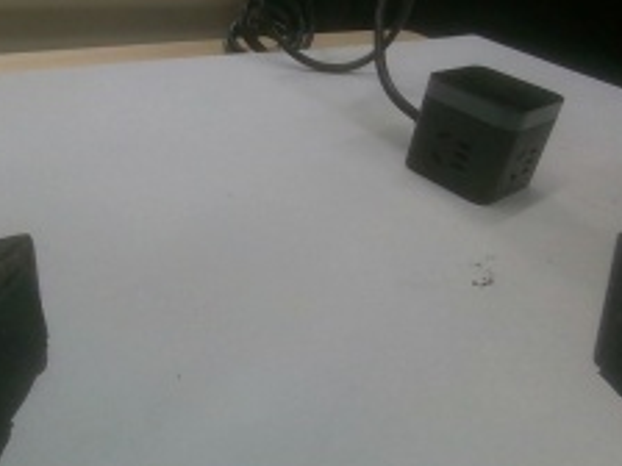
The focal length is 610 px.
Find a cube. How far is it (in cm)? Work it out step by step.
Position in the image: (481, 134)
Opposite edges: (419, 109), (538, 157)
Apparent size = √((538 - 419)² + (157 - 109)²) = 128 px
True size ≈ 7.2 cm
Depth = focal length · true size / apparent size = 610 · 7.2 / 128 = 34.3 cm
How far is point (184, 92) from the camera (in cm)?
40.9
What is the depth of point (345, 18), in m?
1.204
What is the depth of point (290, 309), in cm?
23.5
